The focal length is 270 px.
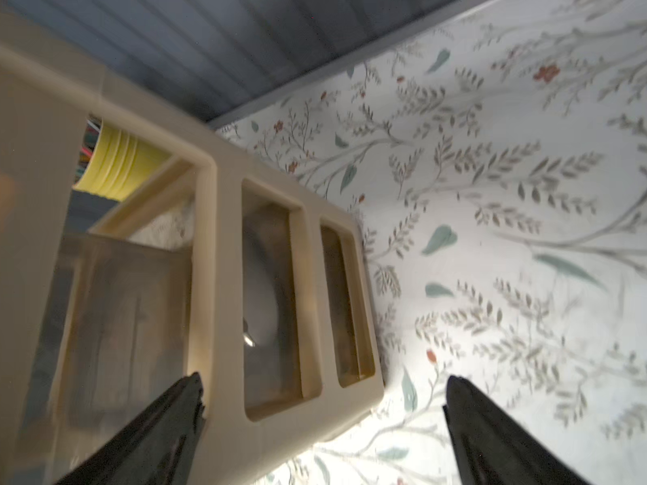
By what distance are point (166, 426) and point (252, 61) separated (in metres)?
0.44

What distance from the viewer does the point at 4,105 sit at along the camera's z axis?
0.09 m

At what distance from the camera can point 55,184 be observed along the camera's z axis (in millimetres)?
100

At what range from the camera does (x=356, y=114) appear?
1.005 ft

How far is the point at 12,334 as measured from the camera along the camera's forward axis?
84 mm

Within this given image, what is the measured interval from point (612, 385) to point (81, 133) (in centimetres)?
29.2

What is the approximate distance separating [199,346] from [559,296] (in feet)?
0.71

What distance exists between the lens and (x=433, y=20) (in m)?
0.27

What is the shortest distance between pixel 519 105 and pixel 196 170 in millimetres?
241

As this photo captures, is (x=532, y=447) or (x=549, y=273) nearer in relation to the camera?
(x=532, y=447)

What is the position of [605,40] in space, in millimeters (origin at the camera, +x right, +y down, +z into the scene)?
(198, -132, 187)

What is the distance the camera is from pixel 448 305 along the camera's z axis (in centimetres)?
21.4

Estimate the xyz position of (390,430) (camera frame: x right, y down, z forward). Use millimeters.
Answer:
(54, 142, 222)

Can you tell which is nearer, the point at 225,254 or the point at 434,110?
the point at 225,254

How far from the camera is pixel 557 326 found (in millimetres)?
174

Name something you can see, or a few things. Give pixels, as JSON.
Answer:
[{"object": "grey rounded mouse", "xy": [261, 294]}]

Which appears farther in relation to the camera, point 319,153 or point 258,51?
point 258,51

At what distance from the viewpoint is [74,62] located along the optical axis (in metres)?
0.10
